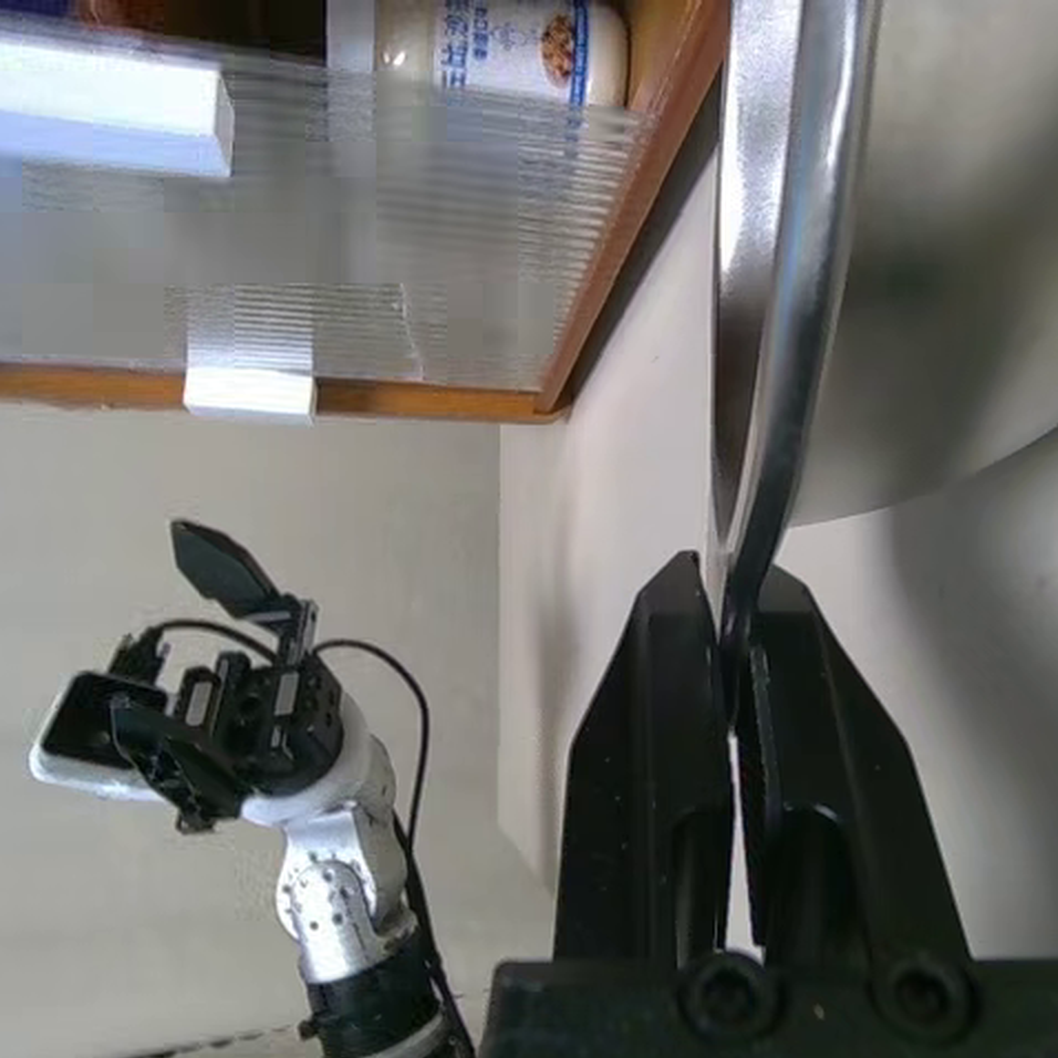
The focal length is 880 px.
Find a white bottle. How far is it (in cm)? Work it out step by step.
Pixel: (554, 49)
Edges: (377, 53), (627, 53)
Span in the image = 627 - 377 = 250 px
Physical span ≈ 7.5 cm
Depth = focal length × physical span / span in the image = 880 × 7.5 / 250 = 26.4 cm
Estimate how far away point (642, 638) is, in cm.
8.3
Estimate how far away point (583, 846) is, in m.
0.07
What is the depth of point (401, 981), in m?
0.43
